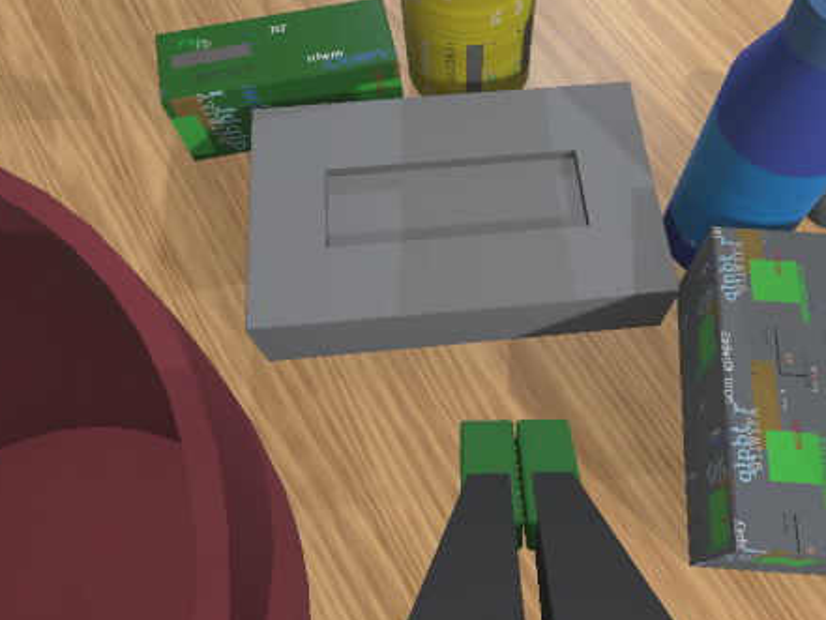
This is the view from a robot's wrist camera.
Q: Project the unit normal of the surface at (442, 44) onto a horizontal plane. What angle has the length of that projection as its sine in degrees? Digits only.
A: 90
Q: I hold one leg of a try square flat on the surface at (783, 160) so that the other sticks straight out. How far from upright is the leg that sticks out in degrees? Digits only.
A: 90
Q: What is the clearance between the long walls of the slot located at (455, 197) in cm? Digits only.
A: 3.3
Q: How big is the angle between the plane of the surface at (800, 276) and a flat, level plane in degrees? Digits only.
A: 0
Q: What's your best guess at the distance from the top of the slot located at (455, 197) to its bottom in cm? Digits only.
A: 0.4
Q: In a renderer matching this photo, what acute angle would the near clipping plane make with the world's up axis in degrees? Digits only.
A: 64
